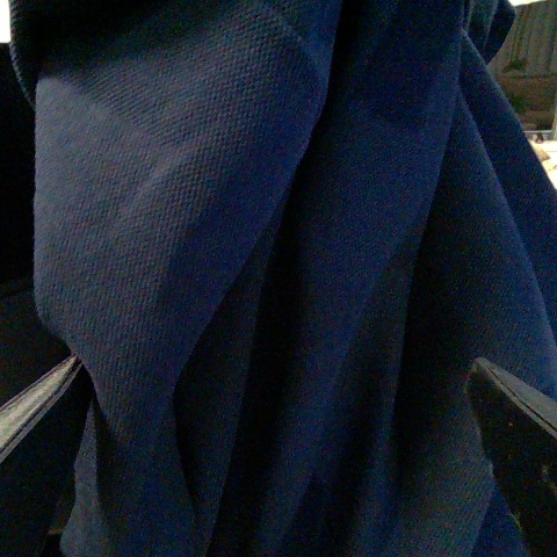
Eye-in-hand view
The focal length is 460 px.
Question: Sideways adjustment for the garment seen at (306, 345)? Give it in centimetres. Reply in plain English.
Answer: The side-to-side move that centers the gripper on the garment is 0.8 cm right.

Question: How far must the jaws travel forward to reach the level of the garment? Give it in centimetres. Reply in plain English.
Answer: Only counting the approach direction, the garment is forward of the fingertip plane by 0.9 cm.

